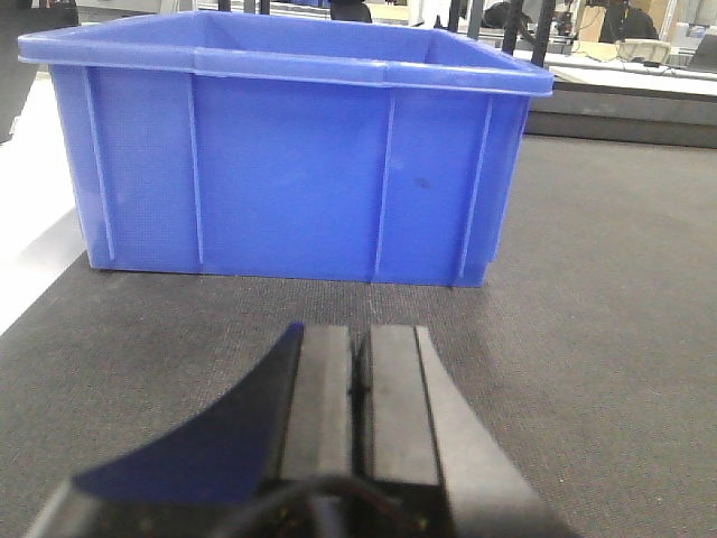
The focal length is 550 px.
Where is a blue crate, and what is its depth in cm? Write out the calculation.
Location: (242, 145)
Edge pixels: (65, 136), (515, 157)
Size in the image = √((515 − 65)² + (157 − 136)²) = 450 px
True size ≈ 31.3 cm
Depth = focal length × true size ÷ size in the image = 550 × 31.3 ÷ 450 = 38.3 cm
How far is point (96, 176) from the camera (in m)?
0.39
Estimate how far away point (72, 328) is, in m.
0.36
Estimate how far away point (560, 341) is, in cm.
38.7
